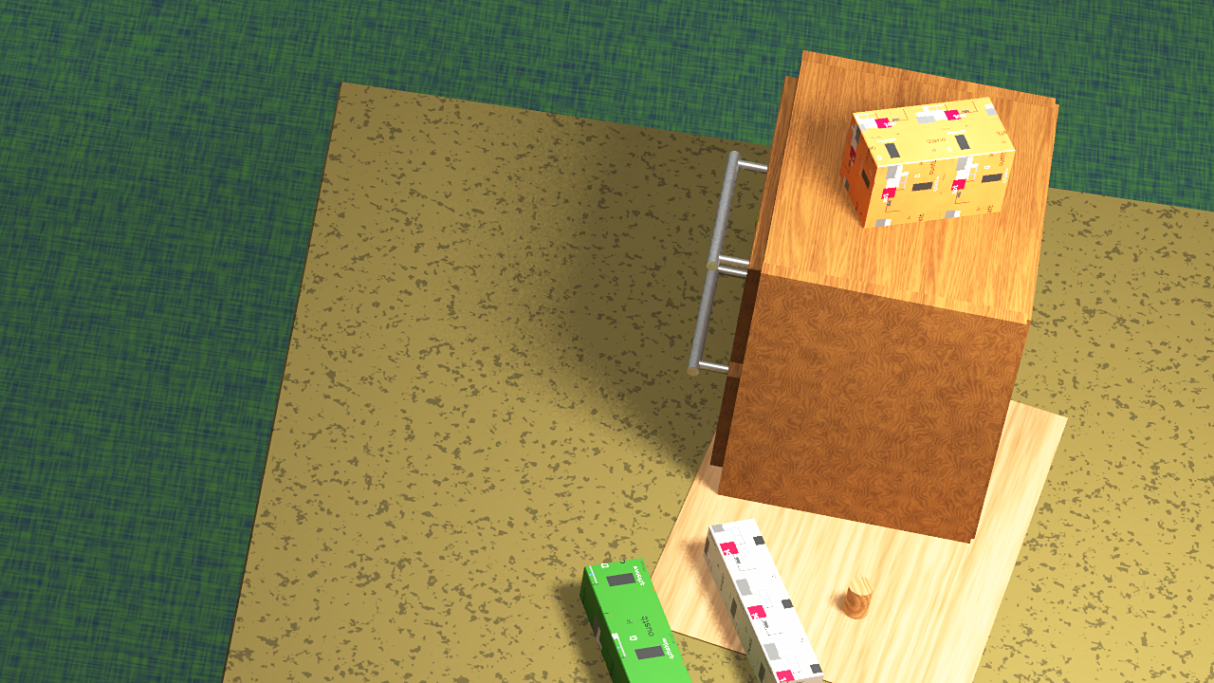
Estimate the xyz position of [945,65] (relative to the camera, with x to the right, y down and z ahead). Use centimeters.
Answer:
(41.3, -33.6, 569.5)

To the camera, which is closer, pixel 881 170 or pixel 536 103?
pixel 881 170

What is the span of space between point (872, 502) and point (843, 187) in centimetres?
28.6

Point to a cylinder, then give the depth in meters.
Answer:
(858, 598), 3.979 meters

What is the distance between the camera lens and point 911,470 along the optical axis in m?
4.024

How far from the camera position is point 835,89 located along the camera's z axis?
4057 millimetres

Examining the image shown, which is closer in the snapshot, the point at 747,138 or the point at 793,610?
the point at 793,610

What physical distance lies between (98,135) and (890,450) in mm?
1687

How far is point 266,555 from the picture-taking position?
156.46 inches

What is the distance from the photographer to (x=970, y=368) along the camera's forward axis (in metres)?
3.927

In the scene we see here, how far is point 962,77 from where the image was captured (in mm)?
5684

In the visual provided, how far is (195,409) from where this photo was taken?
515.1 centimetres

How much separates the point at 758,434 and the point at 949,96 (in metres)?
0.343

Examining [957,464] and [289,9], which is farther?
[289,9]

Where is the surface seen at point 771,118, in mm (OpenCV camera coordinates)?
(197, -268, 5593)

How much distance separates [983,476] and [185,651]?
3.921ft

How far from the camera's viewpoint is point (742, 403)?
13.117 ft

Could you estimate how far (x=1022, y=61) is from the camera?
571.8 centimetres
